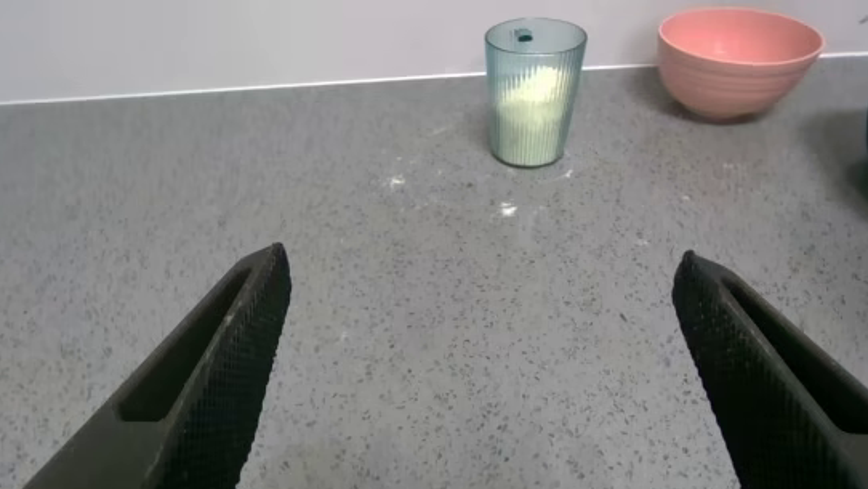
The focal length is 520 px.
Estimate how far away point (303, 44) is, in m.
0.61
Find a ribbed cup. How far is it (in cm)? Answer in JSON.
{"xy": [526, 122], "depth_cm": 44.4}
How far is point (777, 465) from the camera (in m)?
0.08
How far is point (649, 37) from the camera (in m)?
0.60
